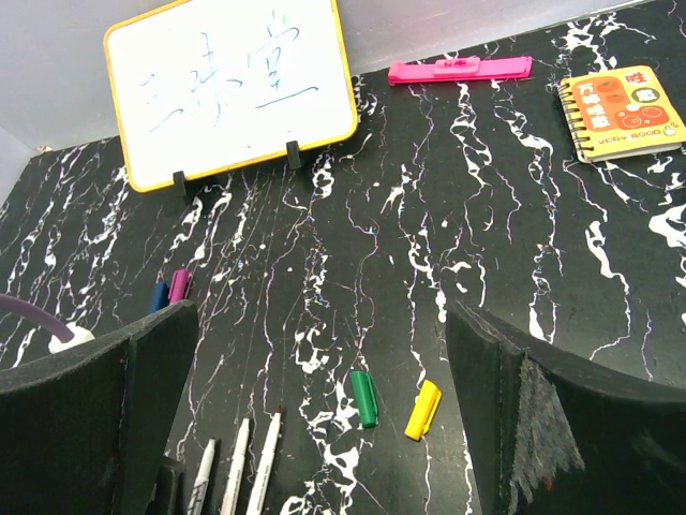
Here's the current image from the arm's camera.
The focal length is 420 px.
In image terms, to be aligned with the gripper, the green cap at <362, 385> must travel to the left.
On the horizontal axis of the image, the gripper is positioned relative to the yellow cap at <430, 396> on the left.
